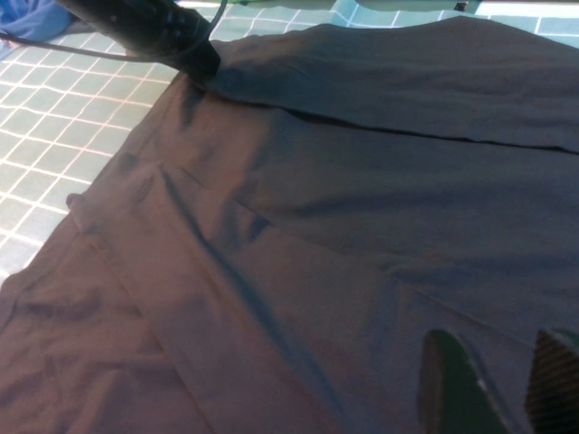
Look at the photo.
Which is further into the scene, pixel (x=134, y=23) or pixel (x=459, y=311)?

pixel (x=134, y=23)

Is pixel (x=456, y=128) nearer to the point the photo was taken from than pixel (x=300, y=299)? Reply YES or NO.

NO

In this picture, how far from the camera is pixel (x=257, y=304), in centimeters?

41.1cm

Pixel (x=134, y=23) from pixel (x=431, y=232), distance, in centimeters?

31.5cm

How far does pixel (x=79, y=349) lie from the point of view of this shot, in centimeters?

43.5cm

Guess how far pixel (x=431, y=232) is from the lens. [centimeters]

41.0cm

